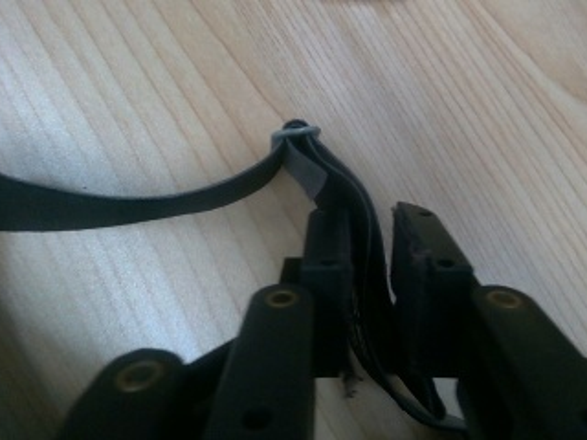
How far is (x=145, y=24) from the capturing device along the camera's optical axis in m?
0.125

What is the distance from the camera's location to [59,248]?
4.65 inches

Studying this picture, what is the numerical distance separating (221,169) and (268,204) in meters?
0.018

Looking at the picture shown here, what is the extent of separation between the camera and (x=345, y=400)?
11.2 centimetres

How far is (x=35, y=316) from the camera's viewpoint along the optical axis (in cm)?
11.6

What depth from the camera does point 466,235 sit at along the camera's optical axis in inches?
4.85

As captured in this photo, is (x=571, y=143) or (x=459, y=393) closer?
(x=459, y=393)

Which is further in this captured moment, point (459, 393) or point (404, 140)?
point (404, 140)

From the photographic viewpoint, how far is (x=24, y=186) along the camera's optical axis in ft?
0.383

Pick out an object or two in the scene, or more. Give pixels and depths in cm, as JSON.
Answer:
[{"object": "small buckle", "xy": [299, 138], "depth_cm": 11.1}]

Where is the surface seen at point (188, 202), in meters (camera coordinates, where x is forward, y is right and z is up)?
(0.119, -0.030, 0.005)

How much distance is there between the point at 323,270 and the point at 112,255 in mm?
73

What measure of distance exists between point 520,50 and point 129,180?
0.440 feet

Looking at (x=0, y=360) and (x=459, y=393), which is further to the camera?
(x=0, y=360)

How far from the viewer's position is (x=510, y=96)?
0.128 metres

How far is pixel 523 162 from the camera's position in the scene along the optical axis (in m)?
0.126

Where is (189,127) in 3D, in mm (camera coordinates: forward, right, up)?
(123, -31, 28)

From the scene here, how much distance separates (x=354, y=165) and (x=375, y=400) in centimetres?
6.9
